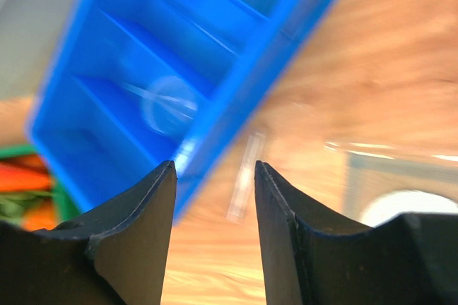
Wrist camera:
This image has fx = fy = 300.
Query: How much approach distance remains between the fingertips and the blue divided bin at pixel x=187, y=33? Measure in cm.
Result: 21.9
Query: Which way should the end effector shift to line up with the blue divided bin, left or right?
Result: left
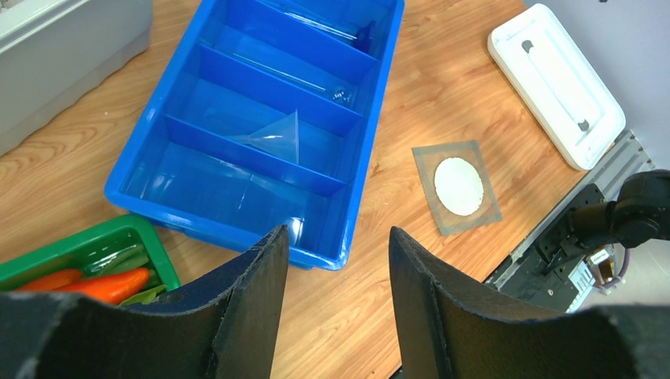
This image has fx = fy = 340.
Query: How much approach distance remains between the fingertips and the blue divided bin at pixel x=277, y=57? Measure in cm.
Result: 31.5
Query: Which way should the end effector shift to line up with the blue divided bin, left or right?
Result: left
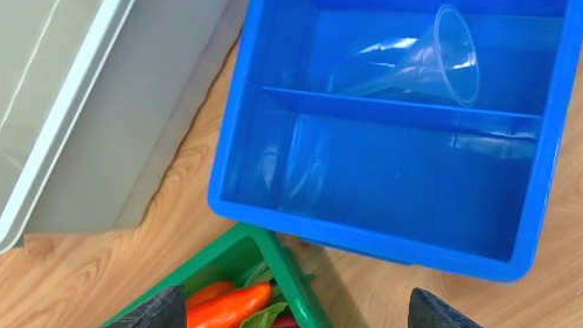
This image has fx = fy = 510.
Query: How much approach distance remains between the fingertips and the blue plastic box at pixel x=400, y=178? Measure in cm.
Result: 17.8
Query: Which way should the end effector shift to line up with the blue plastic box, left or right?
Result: right
